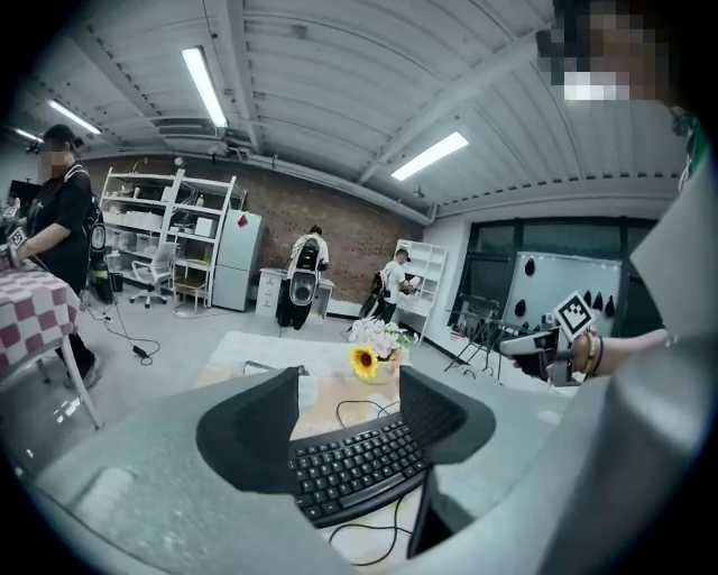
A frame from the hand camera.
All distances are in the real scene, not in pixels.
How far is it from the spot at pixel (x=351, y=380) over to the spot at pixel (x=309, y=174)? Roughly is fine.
around 3.1 meters
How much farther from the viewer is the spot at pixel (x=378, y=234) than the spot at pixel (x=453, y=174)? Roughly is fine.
around 1.4 meters
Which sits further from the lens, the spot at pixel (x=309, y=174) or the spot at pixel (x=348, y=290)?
the spot at pixel (x=348, y=290)
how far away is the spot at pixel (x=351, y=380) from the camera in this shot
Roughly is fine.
around 0.5 meters
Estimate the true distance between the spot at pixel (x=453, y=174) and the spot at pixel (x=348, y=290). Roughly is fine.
around 2.8 meters
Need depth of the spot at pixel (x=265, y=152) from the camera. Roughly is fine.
around 2.4 meters
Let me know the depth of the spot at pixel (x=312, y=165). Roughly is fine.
around 2.9 meters
